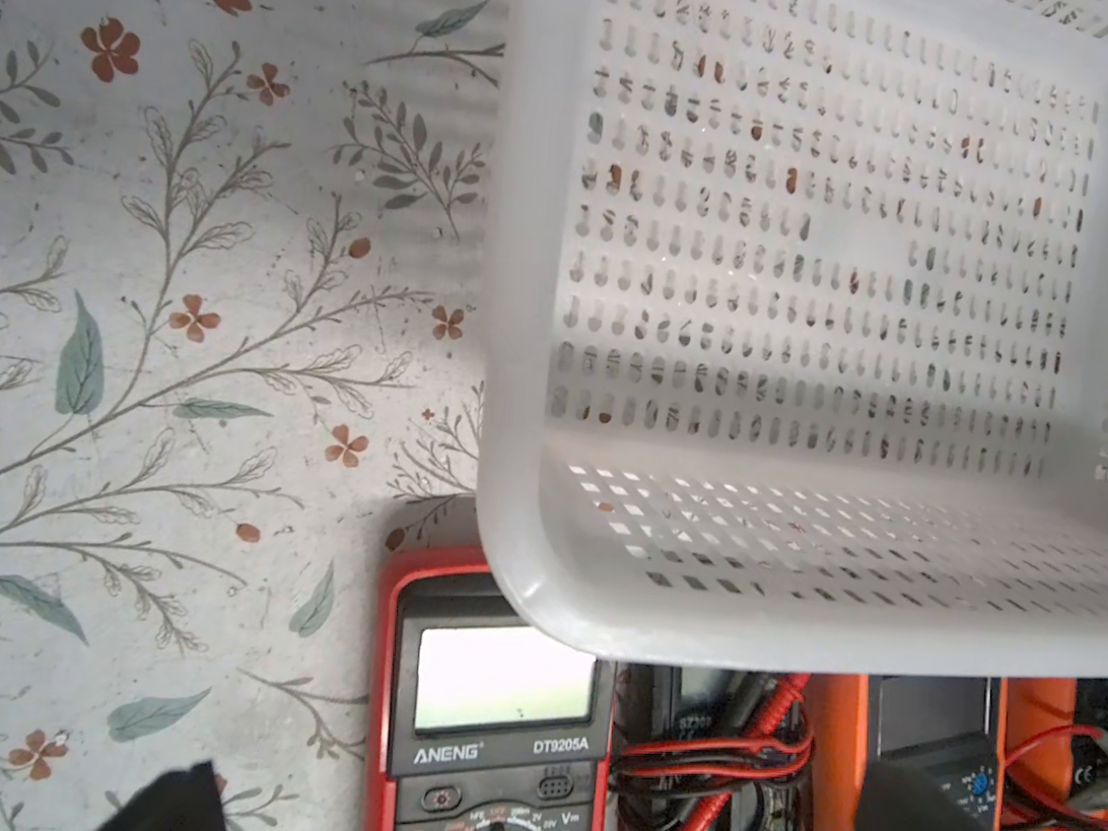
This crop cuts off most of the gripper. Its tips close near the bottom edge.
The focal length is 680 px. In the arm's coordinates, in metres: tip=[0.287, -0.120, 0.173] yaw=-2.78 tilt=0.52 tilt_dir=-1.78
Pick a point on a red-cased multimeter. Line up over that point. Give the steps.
Red-cased multimeter: pixel (493, 706)
Where the gripper would land: (408, 561)
Error right in the image ≈ 0.028 m
Error up in the image ≈ -0.048 m
Image right, in the arm's axes = (cos(yaw), sin(yaw)) = (cos(-2.78), sin(-2.78)) = (-0.935, -0.354)
Image up, in the arm's axes = (-sin(yaw), cos(yaw)) = (0.354, -0.935)
Move = error right · image right + error up · image up = 0.028 · (-0.935, -0.354) + (-0.048) · (0.354, -0.935) = (-0.043, 0.035) m
Goal = tip + move = (0.287, -0.120) + (-0.043, 0.035) = (0.244, -0.085) m
Distance to move = √((-0.043)² + 0.035²) = 0.055 m
Already lined up (within 0.02 m)? 0.055 ≥ 0.02, so no
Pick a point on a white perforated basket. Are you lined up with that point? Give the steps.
White perforated basket: pixel (993, 148)
Where the gripper would land: (408, 561)
Error right in the image ≈ 0.269 m
Error up in the image ≈ 0.156 m
Image right, in the arm's axes = (cos(yaw), sin(yaw)) = (cos(-2.78), sin(-2.78)) = (-0.935, -0.354)
Image up, in the arm's axes = (-sin(yaw), cos(yaw)) = (0.354, -0.935)
Move = error right · image right + error up · image up = 0.269 · (-0.935, -0.354) + 0.156 · (0.354, -0.935) = (-0.196, -0.241) m
Goal = tip + move = (0.287, -0.120) + (-0.196, -0.241) = (0.091, -0.361) m
Distance to move = √((-0.196)² + (-0.241)²) = 0.311 m
Lined up (within 0.02 m)? 0.311 ≥ 0.02, so no
